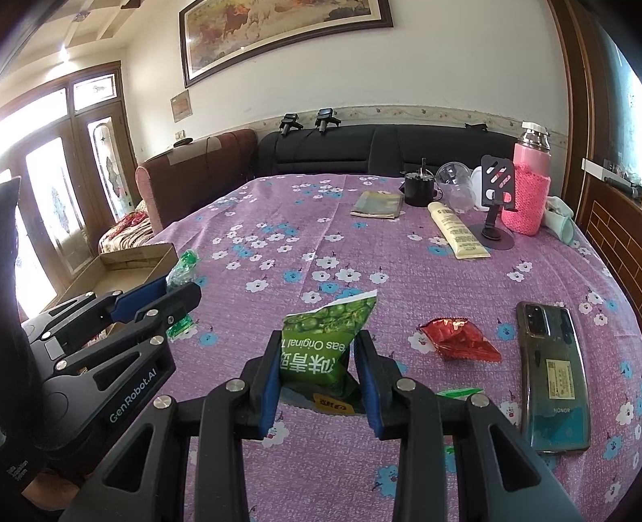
The red snack packet is how far from the camera in metres? Roughly is fine. Answer in a sentence.
Answer: In this image, the depth of the red snack packet is roughly 0.15 meters.
Estimate the distance from the camera to the phone stand. Use metres. Roughly is fine. Answer in a sentence.
Answer: From the look of it, the phone stand is 0.29 meters from the camera.
Let me know whether the spot at (387, 107) is farther from the camera than 3 meters.
Answer: no
Q: distance between the spot at (336, 478) and the cream tube at (458, 235) in metres? Roughly is fine. Answer in a sentence.
Answer: The actual distance between the spot at (336, 478) and the cream tube at (458, 235) is close to 0.31 meters.
